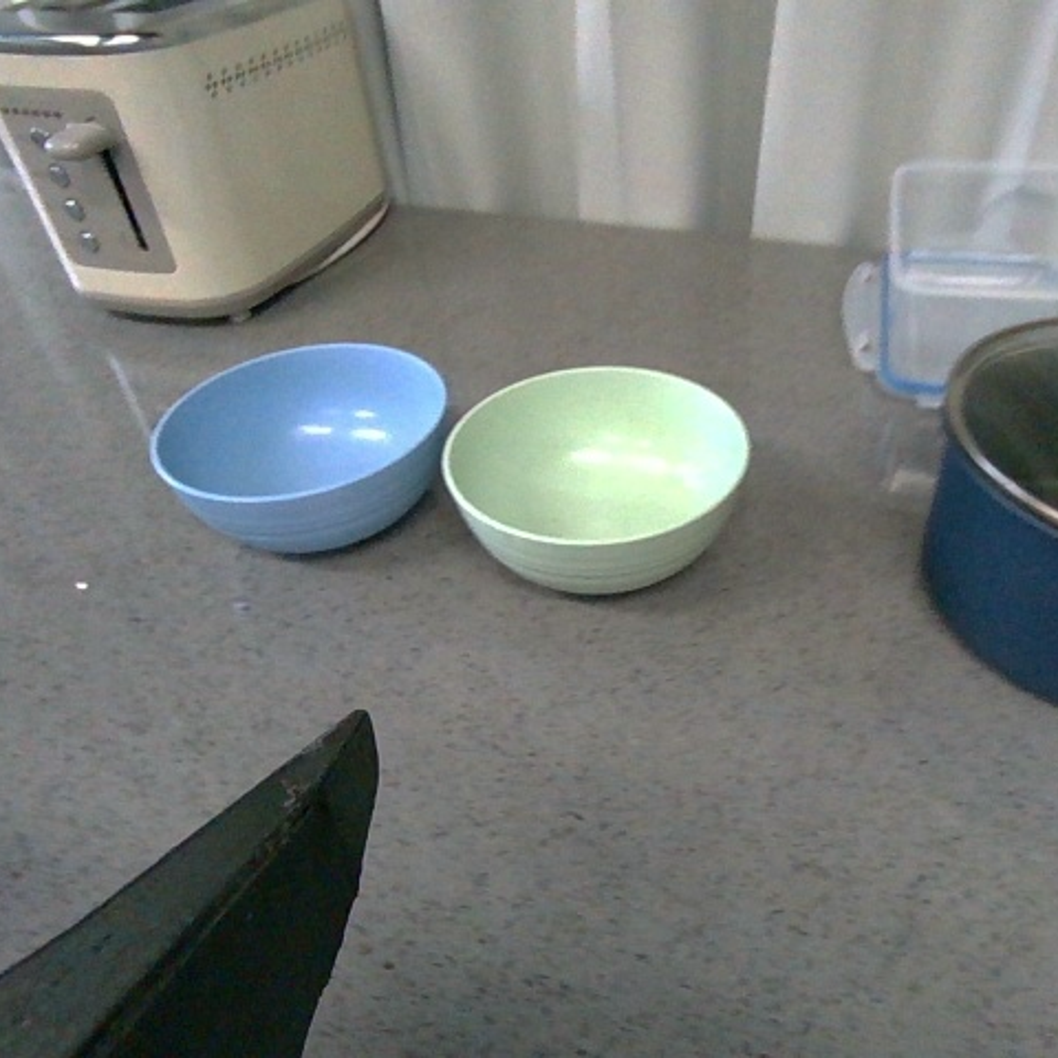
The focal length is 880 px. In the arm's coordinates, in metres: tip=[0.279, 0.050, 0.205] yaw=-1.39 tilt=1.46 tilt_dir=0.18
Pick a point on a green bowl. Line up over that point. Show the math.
Green bowl: at (591, 474)
Where the gripper would land: below the image
Error right in the image: about -0.041 m
Error up in the image: about 0.301 m
Image right, in the arm's axes = (cos(yaw), sin(yaw)) = (cos(-1.39), sin(-1.39)) = (0.180, -0.984)
Image up, in the arm's axes = (-sin(yaw), cos(yaw)) = (0.984, 0.180)
Move = error right * image right + error up * image up = -0.041 * (0.180, -0.984) + 0.301 * (0.984, 0.180) = (0.289, 0.095) m
Target = tip + move = (0.279, 0.050) + (0.289, 0.095) = (0.568, 0.145) m
Length of the move = sqrt(0.289^2 + 0.095^2) = 0.304 m
Lined up before the move (within 0.02 m)? 0.304 >= 0.02, so no
